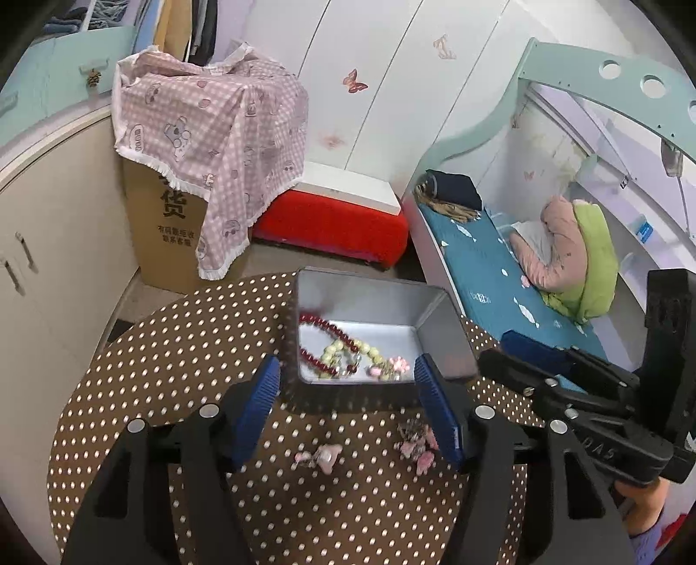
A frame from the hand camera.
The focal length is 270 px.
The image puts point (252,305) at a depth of 24.9 cm.
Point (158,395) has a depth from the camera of 16.1 cm.
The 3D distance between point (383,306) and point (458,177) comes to 134.2 cm.
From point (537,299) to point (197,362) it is 140.0 cm.
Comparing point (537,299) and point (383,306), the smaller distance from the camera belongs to point (383,306).
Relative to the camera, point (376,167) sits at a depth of 141.6 cm.
